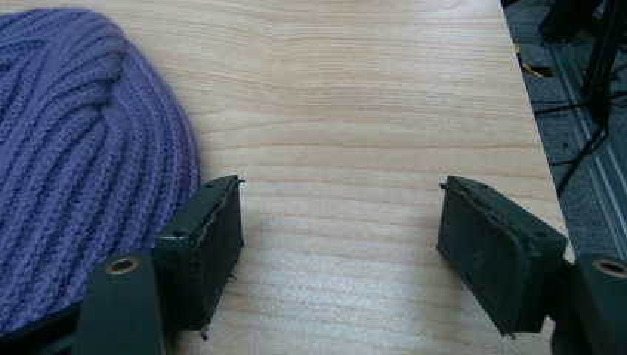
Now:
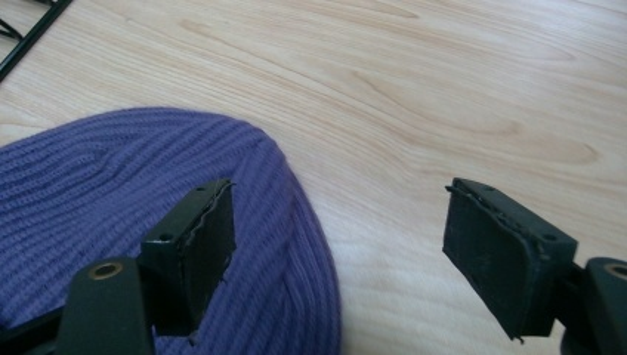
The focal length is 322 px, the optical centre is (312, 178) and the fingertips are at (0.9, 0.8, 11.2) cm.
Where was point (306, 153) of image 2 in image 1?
[163, 47]
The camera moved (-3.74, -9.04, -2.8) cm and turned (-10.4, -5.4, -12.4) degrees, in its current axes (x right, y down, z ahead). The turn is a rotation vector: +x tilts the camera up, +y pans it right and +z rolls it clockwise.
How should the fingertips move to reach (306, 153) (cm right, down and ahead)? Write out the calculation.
Same point in image 1: (163, 47)
Lens distortion: small
With the camera's turn undone = (163, 47) rotated by (10.4, 5.4, 12.4) degrees = (225, -50)
Parallax in y = -50 - 153 = -203 px
Pixels from centre = -50 - 178 = -228 px
Depth = (focal length × move down - pixels from centre × move ahead) / parallax = (322 × (-9.04) - (-228) × (-2.8)) / (-203) = (-2910.88 - 638.4) / (-203) = -3549.28 / (-203) = 17.5 cm
Right of the camera = (x - centre x) × depth / focal length = (306 - 312) × 17.5 / 322 = -0.3 cm
Down from the camera = (y - centre y) × depth / focal length = (153 - 178) × 17.5 / 322 = -1.4 cm
From the fingertips = (right, down, depth) - fingertips = (-0.3, -1.4, 17.5) - (0.9, 0.8, 11.2) = (-1.2, -2.2, 6.3) cm
Between the fingers? no
